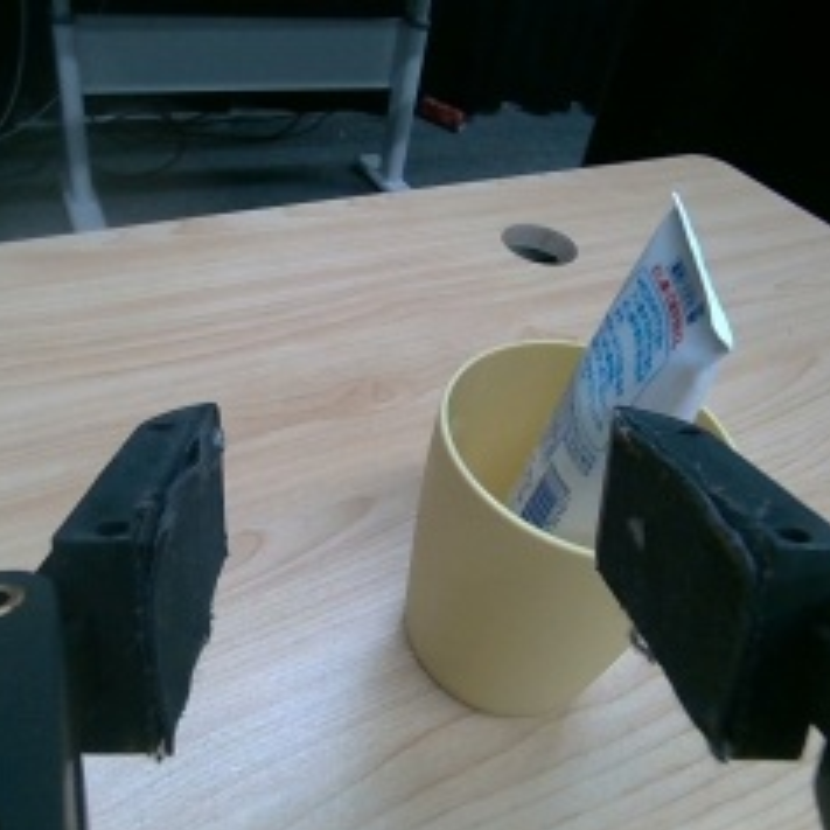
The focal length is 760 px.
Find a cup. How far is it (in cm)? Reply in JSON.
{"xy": [516, 621], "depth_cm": 20.8}
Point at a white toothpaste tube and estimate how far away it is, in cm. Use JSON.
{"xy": [663, 341], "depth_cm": 17.4}
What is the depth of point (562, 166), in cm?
205.2
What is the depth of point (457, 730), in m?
0.249
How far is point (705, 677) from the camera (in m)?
0.077
